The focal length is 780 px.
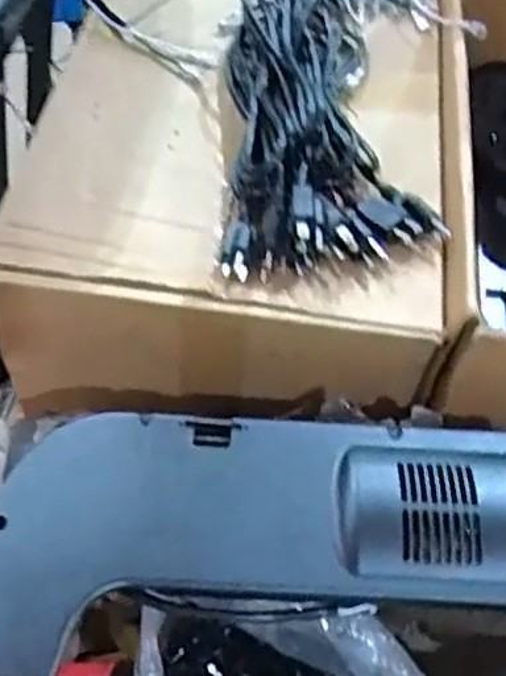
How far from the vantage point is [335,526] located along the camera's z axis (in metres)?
0.46

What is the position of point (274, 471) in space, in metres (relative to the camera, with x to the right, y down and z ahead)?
(0.014, 0.082, 0.486)

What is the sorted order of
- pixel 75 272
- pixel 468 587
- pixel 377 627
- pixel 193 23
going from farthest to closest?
1. pixel 193 23
2. pixel 75 272
3. pixel 377 627
4. pixel 468 587

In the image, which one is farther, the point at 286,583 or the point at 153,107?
the point at 153,107

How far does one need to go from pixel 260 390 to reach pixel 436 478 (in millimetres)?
183

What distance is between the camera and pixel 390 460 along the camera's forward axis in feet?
1.61

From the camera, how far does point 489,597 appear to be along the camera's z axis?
1.474ft

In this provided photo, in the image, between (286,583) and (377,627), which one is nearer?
(286,583)

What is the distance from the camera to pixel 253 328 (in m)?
0.56

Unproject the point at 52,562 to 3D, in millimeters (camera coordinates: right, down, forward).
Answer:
(-115, 129, 455)

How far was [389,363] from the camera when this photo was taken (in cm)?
58.1

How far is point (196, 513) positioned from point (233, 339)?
0.478 feet

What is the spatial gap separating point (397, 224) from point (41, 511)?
320mm

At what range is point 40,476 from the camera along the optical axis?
48.7 cm

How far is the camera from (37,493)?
48.0cm

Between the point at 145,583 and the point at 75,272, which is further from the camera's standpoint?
the point at 75,272

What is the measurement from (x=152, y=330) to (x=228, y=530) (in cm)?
16.8

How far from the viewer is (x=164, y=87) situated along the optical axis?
2.326ft

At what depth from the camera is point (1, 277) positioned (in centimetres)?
55.6

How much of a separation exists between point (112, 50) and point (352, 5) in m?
0.23

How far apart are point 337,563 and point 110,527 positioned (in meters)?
0.14

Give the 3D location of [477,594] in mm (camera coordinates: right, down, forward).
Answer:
(129, 148, 449)

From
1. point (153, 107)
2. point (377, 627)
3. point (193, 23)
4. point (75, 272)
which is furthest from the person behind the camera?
point (193, 23)
